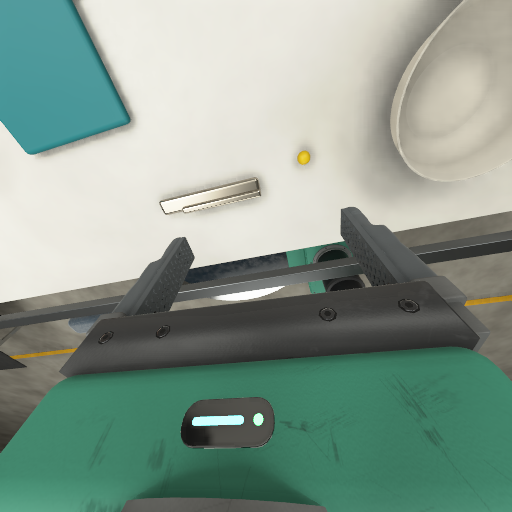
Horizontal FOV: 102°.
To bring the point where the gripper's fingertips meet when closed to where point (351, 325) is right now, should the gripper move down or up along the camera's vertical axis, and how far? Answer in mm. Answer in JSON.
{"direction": "down", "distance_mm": 33}

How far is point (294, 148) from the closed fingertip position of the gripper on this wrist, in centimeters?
22.6

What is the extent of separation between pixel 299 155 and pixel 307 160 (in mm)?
14

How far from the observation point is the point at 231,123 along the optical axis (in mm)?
299

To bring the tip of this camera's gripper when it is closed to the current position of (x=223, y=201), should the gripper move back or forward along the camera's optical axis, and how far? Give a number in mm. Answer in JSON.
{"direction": "forward", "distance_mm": 194}

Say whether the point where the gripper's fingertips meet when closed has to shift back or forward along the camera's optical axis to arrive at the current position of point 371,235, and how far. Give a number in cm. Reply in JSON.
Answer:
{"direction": "back", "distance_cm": 4.7}

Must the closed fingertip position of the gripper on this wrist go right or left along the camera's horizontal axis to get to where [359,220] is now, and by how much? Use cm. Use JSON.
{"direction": "right", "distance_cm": 5.6}

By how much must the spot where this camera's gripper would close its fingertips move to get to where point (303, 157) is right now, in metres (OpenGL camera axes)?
(0.066, 0.129, -0.152)

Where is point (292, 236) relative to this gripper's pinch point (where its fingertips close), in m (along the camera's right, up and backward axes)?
(0.067, 0.023, -0.250)

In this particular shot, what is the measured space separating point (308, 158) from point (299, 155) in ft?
0.05

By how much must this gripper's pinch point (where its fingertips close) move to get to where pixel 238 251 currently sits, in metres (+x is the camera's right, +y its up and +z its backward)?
(-0.040, -0.006, -0.275)

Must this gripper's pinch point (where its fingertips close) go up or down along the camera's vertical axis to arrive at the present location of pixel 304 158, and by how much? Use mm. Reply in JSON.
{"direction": "up", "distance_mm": 127}

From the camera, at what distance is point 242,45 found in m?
0.25

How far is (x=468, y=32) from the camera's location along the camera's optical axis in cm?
23.0

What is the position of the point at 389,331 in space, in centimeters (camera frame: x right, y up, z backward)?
(3.2, -1.8, -5.0)

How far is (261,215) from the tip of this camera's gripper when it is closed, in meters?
0.23

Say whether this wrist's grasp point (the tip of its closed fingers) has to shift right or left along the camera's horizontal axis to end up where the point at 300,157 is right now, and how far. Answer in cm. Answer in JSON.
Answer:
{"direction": "right", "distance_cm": 6.1}

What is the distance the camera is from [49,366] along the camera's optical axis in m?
2.40

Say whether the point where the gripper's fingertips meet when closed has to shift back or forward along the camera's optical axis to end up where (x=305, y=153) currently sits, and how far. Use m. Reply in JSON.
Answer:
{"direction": "forward", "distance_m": 0.150}

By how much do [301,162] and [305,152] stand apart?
0.01 m
